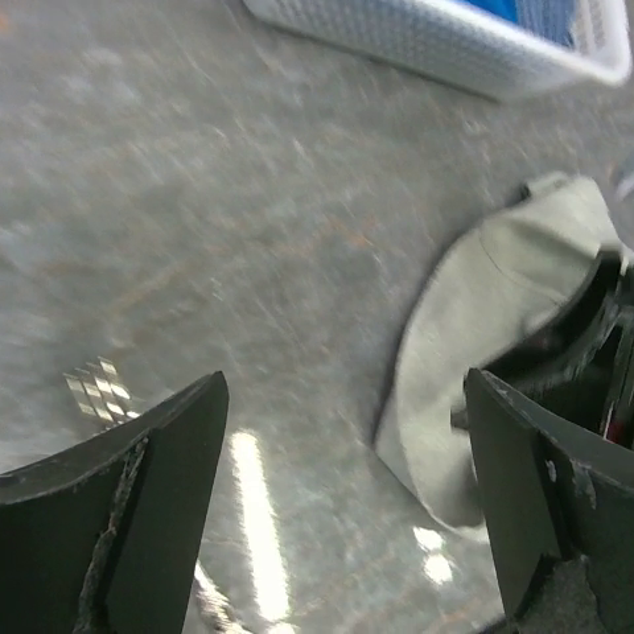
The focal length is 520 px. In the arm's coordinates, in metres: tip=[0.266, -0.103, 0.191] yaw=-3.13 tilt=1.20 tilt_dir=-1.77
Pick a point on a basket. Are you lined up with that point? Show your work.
Basket: pixel (447, 40)
Going straight down, the gripper lands at: (198, 423)
Error right in the image ~ 0.144 m
Error up in the image ~ 0.280 m
Image right, in the arm's axes = (cos(yaw), sin(yaw)) = (cos(-3.13), sin(-3.13)) = (-1.000, -0.012)
Image up, in the arm's axes = (-sin(yaw), cos(yaw)) = (0.012, -1.000)
Move = error right * image right + error up * image up = 0.144 * (-1.000, -0.012) + 0.280 * (0.012, -1.000) = (-0.141, -0.282) m
Goal = tip + move = (0.266, -0.103) + (-0.141, -0.282) = (0.125, -0.385) m
Distance to move = sqrt((-0.141)**2 + (-0.282)**2) = 0.315 m
Lined up (within 0.02 m)? 0.315 >= 0.02, so no
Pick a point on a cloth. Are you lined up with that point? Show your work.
Cloth: pixel (515, 267)
Going straight down, the gripper lands at: (198, 423)
Error right in the image ~ 0.273 m
Error up in the image ~ 0.148 m
Image right, in the arm's axes = (cos(yaw), sin(yaw)) = (cos(-3.13), sin(-3.13)) = (-1.000, -0.012)
Image up, in the arm's axes = (-sin(yaw), cos(yaw)) = (0.012, -1.000)
Move = error right * image right + error up * image up = 0.273 * (-1.000, -0.012) + 0.148 * (0.012, -1.000) = (-0.271, -0.151) m
Goal = tip + move = (0.266, -0.103) + (-0.271, -0.151) = (-0.005, -0.254) m
Distance to move = sqrt((-0.271)**2 + (-0.151)**2) = 0.310 m
Lined up (within 0.02 m)? 0.310 >= 0.02, so no
